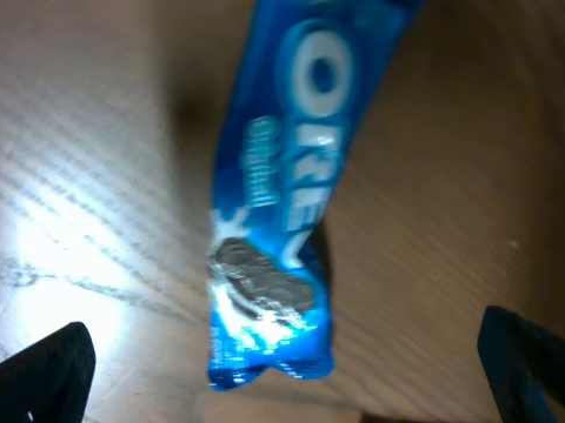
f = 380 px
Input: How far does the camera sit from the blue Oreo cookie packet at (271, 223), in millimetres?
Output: 152
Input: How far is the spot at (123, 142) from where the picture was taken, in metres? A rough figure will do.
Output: 0.16
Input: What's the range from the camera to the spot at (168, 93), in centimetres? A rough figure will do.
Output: 16
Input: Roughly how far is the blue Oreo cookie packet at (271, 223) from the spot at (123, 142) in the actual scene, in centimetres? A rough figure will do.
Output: 7
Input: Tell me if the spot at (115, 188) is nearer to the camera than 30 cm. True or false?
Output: True
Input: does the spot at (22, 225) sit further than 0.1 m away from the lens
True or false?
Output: True
